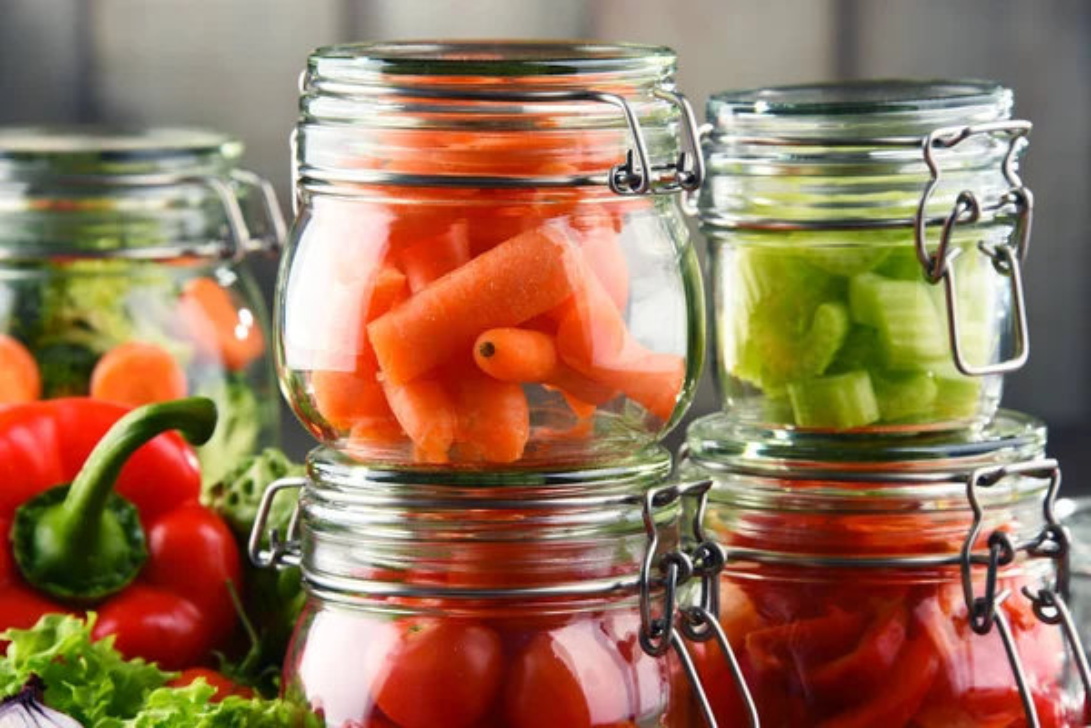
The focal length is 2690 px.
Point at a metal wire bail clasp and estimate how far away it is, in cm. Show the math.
Pixel: (971, 215)
Opposite edges: (971, 126), (988, 374)
Apparent size = √((988 - 971)² + (374 - 126)²) = 249 px
Physical size ≈ 6.6 cm
Distance from the camera = focal length × physical size / apparent size = 2690 × 6.6 / 249 = 71.3 cm
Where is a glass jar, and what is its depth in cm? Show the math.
Pixel: (490, 253)
Opposite edges: (442, 461), (540, 42)
Apparent size = √((540 - 442)² + (461 - 42)²) = 430 px
Physical size ≈ 10.7 cm
Distance from the camera = focal length × physical size / apparent size = 2690 × 10.7 / 430 = 66.9 cm
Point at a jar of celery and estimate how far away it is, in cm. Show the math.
Pixel: (864, 255)
Opposite edges: (857, 430), (875, 84)
Apparent size = √((875 - 857)² + (430 - 84)²) = 346 px
Physical size ≈ 9.4 cm
Distance from the camera = focal length × physical size / apparent size = 2690 × 9.4 / 346 = 73.1 cm
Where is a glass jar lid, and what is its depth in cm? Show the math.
Pixel: (495, 117)
Opposite edges: (302, 113), (695, 121)
Apparent size = √((695 - 302)² + (121 - 113)²) = 393 px
Physical size ≈ 9.9 cm
Distance from the camera = focal length × physical size / apparent size = 2690 × 9.9 / 393 = 67.8 cm
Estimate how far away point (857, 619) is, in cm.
71.1
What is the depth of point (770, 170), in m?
0.738
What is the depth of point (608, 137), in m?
0.679
